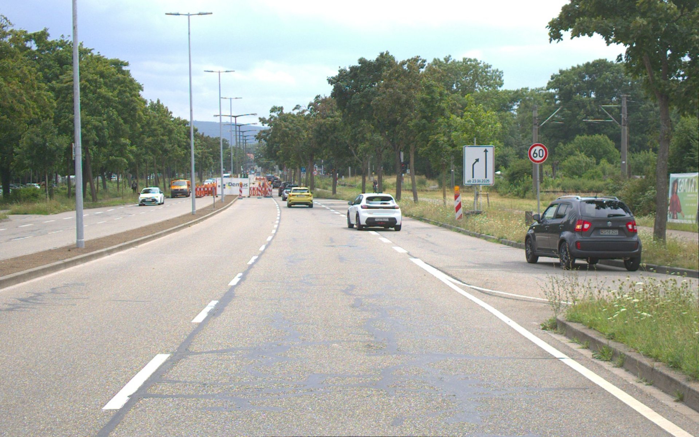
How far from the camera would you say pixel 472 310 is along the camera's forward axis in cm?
1613

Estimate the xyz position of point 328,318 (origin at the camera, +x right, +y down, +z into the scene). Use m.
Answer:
(-0.23, 1.26, 15.06)

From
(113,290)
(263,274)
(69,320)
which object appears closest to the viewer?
(69,320)

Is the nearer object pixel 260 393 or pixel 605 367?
pixel 260 393

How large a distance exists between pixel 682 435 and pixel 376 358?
398 cm

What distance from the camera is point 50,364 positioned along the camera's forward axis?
10.9 meters

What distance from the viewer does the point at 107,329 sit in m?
13.9

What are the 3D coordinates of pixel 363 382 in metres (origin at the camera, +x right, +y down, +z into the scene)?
(0.13, 1.35, 10.06)

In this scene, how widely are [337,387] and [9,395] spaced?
2.49m

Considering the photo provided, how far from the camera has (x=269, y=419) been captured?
839 centimetres

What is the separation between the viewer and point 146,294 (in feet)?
60.3

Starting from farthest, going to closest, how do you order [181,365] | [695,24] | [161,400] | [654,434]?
1. [695,24]
2. [181,365]
3. [161,400]
4. [654,434]

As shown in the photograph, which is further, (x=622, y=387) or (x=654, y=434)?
(x=622, y=387)

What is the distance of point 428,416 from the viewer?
8628 millimetres

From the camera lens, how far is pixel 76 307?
16390mm

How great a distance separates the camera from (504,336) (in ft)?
44.0

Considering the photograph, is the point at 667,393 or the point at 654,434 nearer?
the point at 654,434

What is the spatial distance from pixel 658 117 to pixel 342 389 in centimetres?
2183

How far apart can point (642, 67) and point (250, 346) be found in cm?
2105

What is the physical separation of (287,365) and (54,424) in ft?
10.2

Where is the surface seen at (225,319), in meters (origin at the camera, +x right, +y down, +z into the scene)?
(-1.46, 1.25, 14.91)

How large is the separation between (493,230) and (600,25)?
15.7m

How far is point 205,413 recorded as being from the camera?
857 cm
